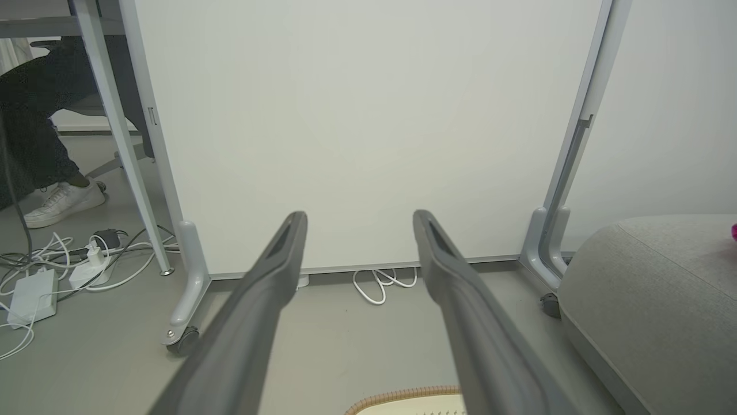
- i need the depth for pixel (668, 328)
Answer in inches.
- I'd say 15.7 inches.
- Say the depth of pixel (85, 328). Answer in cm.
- Roughly 67.4 centimeters.
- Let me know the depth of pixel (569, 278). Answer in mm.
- The camera is 616 millimeters from pixel (569, 278).
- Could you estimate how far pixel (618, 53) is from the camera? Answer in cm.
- 65.0 centimeters, roughly.
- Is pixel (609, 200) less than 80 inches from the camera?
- yes
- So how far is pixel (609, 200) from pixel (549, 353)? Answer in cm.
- approx 50.9 centimeters
